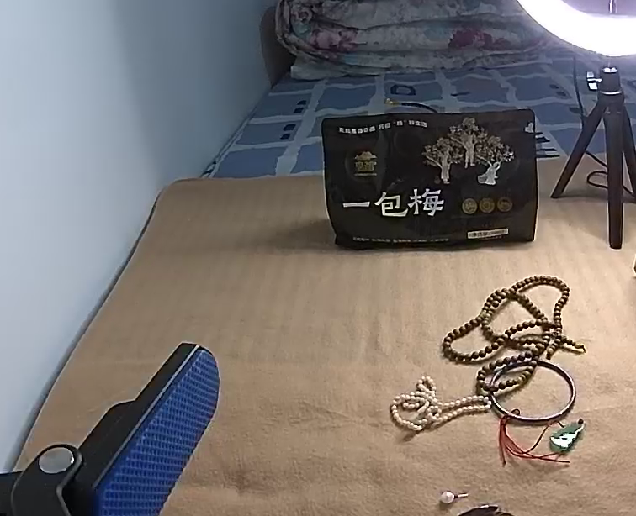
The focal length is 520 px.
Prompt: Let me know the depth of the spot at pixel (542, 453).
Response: 34.0 cm.

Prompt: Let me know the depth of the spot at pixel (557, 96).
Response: 100.4 cm.

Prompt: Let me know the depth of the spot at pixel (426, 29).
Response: 119.9 cm.

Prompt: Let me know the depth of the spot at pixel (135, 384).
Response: 47.0 cm.

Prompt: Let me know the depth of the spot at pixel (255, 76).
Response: 119.8 cm.

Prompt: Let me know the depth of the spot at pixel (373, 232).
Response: 59.2 cm.

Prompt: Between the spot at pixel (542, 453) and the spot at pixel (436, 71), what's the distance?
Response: 110.0 cm.

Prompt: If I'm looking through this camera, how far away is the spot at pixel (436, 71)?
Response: 123.5 cm.

